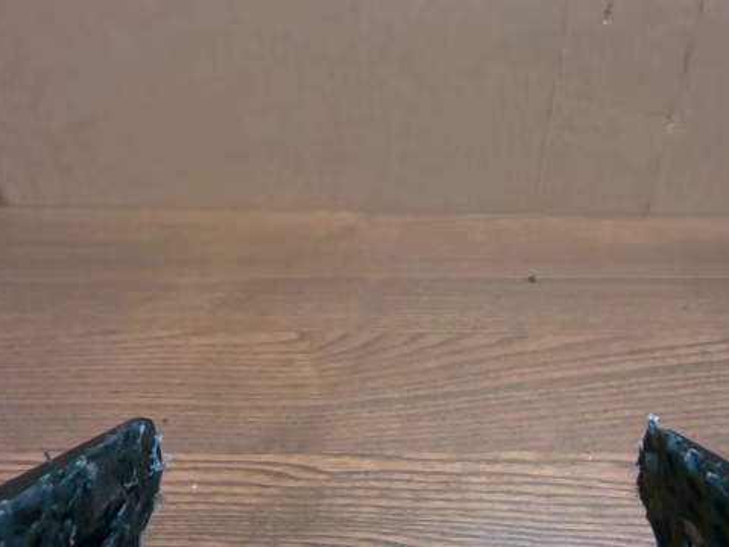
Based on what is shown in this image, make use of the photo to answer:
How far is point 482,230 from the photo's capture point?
0.57 meters

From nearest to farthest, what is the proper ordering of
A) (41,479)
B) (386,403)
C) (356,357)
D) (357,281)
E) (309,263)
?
1. (41,479)
2. (386,403)
3. (356,357)
4. (357,281)
5. (309,263)

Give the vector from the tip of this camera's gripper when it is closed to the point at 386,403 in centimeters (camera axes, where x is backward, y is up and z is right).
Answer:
(-24.1, -5.4, 0.8)

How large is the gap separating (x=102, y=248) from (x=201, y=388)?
277 mm

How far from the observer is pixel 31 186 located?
0.65m

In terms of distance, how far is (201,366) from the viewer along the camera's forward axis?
0.38 metres

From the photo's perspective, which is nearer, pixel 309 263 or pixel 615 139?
pixel 309 263

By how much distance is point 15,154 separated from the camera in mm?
633

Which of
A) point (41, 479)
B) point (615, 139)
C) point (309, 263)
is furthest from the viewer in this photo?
point (615, 139)

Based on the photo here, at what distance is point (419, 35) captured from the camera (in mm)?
530

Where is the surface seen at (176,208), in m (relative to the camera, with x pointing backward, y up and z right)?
(-0.647, 0.082, -0.236)

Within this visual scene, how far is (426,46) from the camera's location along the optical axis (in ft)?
1.75

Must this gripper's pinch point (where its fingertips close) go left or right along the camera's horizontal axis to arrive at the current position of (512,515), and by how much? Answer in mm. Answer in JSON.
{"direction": "right", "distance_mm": 72}

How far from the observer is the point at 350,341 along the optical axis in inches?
15.67

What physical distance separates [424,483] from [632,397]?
0.16 meters

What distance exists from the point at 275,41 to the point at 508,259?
0.34 meters

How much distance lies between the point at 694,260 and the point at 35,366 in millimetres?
607

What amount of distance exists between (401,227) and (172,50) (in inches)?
12.53

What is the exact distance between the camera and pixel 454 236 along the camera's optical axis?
55.7 cm

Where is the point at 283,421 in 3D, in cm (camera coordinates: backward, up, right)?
(-32.7, -9.7, -5.2)

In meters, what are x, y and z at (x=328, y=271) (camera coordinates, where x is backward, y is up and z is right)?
(-0.496, 0.002, -0.034)

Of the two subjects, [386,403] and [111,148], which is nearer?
[386,403]

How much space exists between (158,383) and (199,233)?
255 millimetres

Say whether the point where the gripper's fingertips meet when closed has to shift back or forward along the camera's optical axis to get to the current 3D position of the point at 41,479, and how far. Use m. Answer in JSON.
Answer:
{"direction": "back", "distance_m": 0.024}

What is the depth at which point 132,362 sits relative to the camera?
1.264 feet

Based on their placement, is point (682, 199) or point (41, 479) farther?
point (682, 199)

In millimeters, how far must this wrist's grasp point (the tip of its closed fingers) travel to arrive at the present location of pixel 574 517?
216
